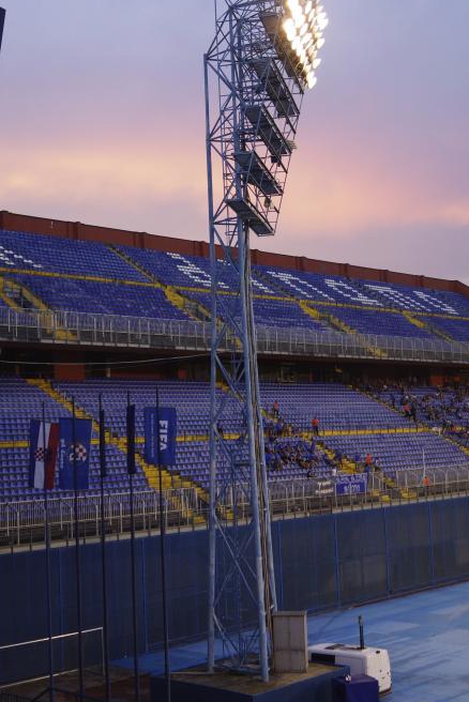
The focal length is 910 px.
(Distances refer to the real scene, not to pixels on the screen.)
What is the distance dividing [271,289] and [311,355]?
36.9ft

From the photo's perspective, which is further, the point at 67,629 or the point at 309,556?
the point at 309,556

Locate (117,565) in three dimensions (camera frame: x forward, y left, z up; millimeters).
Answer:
(26494, 3405, -6233)

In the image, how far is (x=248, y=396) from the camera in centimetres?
2087

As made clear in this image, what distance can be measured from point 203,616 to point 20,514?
7.11m

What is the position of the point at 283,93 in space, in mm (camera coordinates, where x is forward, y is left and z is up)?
(22467, -1211, 6403)

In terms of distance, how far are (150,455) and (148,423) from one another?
0.86 metres

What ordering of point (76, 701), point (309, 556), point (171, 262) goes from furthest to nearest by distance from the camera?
point (171, 262) → point (309, 556) → point (76, 701)

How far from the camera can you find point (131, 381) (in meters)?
42.2

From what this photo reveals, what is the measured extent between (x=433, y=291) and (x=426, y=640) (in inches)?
1967

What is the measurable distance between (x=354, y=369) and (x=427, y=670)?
103 feet

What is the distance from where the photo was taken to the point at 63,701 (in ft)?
74.1

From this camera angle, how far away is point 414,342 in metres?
54.6

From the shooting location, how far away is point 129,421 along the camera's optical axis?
20.4 m

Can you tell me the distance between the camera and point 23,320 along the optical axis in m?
37.2

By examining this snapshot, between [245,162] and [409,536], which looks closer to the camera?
[245,162]

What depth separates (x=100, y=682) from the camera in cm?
2448

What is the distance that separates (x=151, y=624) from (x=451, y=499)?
16.4 metres

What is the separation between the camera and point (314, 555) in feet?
106

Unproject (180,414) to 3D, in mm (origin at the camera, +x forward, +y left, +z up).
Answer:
(38838, 2309, -2718)

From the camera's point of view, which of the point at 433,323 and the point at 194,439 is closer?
the point at 194,439

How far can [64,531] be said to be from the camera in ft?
86.0

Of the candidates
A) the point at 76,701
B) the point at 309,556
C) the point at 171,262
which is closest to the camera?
the point at 76,701
